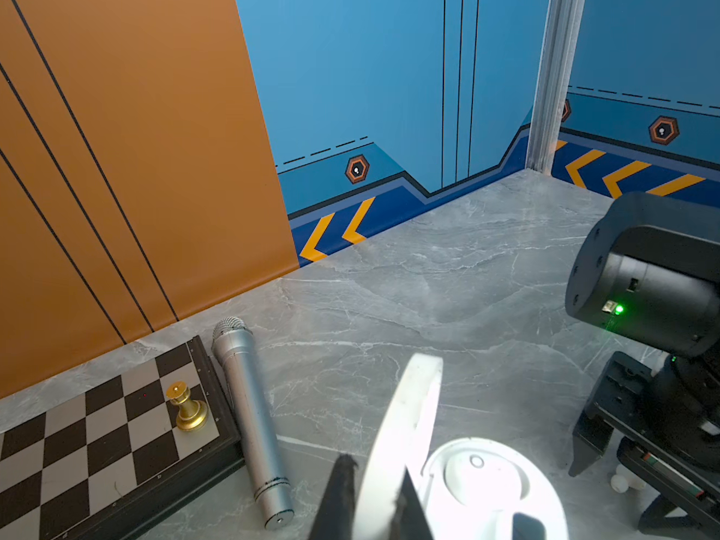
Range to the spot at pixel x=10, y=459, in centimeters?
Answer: ~35.6 centimeters.
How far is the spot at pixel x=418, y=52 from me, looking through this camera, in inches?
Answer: ~22.8 inches.
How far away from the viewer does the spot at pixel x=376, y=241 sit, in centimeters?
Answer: ~64.4 centimeters.
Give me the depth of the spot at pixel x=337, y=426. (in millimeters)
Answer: ~382 millimeters.
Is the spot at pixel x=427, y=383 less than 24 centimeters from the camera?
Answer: Yes.
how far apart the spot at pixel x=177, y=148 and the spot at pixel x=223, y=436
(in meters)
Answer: ~0.327 meters.
